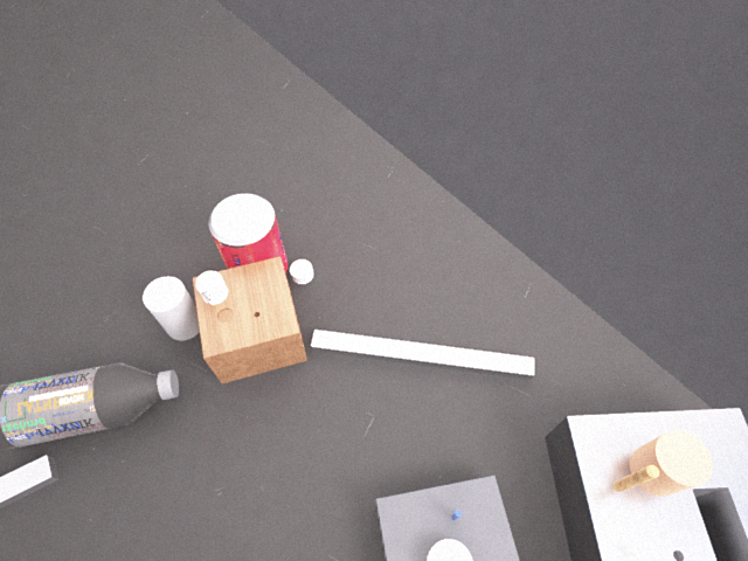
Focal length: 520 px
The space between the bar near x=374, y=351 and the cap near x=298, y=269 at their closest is 7.5cm.
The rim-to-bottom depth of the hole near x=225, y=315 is 0.3cm.
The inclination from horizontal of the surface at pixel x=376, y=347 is 1°.
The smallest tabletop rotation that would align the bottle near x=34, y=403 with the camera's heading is 78°.
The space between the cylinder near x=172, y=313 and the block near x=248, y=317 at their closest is 1.0cm.
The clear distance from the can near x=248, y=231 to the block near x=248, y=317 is 0.4cm.
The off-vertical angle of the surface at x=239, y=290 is 90°.
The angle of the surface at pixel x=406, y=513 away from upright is 90°.
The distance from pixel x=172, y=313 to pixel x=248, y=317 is 8.9cm.
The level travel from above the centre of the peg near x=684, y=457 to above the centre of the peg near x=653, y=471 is 4.0cm.
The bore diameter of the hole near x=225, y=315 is 1.8cm.
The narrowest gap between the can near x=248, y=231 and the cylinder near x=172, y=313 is 5.5cm.
